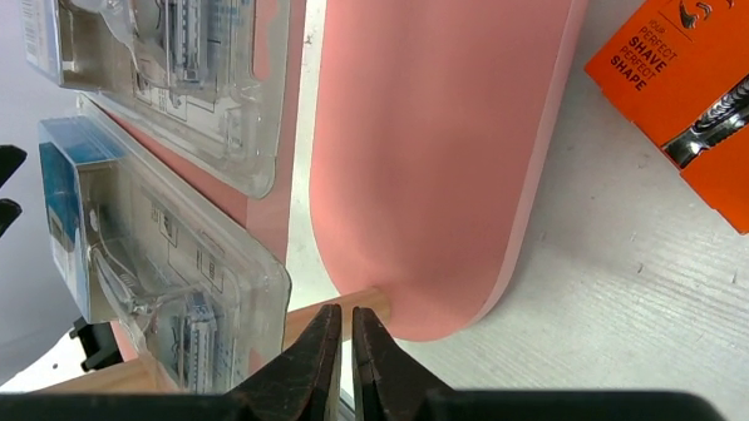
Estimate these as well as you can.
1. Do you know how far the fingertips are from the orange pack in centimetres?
17.3
